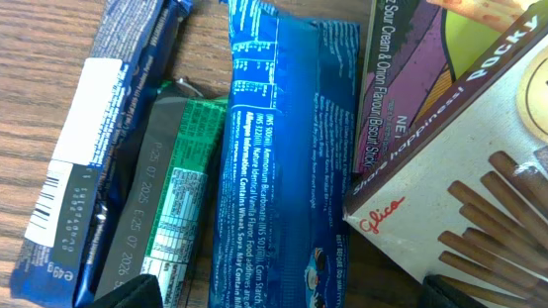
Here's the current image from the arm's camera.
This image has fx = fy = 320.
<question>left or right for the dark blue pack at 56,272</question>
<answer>left</answer>
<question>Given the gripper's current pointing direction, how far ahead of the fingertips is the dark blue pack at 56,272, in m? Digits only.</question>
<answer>0.015</answer>
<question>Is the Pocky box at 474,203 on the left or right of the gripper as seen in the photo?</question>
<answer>right</answer>
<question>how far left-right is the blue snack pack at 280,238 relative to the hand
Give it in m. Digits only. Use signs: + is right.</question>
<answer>-0.001</answer>
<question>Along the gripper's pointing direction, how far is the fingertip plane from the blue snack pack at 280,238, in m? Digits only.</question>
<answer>0.006</answer>
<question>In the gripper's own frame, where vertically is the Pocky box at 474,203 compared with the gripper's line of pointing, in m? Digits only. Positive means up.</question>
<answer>+0.033</answer>
